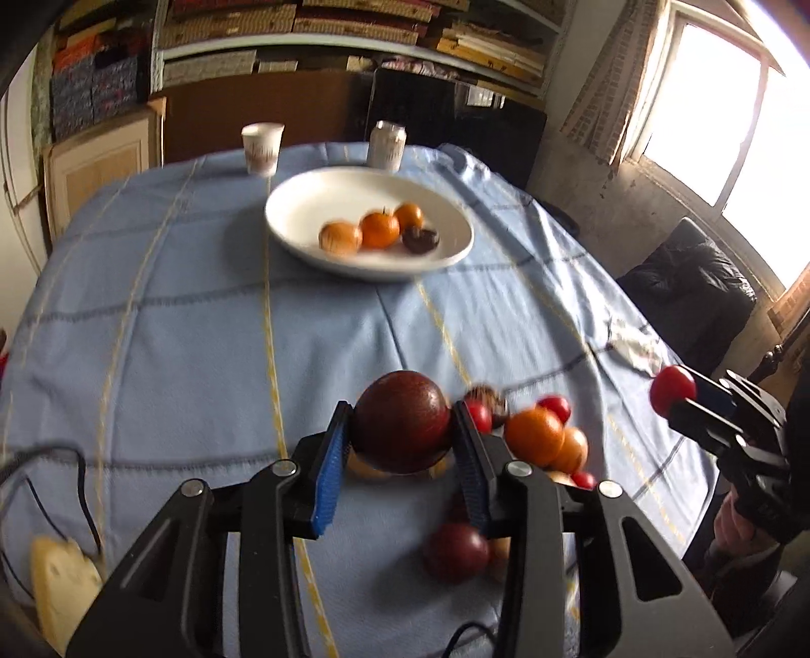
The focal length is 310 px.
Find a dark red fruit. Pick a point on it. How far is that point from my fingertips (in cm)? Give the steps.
Where the fingertips would meet: pixel (400, 414), depth ≈ 13.1 cm
Dark red fruit: pixel (400, 419), depth ≈ 10.3 cm
Ahead = object depth - fingertip depth = 10.3 - 13.1 = -2.8 cm
Right of the fingertips ≈ 0.0 cm
Down from the fingertips ≈ -0.6 cm
Distance = √(ahead² + right² + down²) = √((-2.8)² + 0.0² + (-0.6)²) = 2.9 cm
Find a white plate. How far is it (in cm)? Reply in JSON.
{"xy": [310, 199], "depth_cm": 38.7}
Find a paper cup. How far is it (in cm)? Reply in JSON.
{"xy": [259, 138], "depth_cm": 39.0}
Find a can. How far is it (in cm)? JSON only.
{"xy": [386, 140], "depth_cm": 48.0}
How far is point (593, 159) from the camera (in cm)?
118.5
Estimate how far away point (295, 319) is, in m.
0.264
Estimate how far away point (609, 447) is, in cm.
24.0
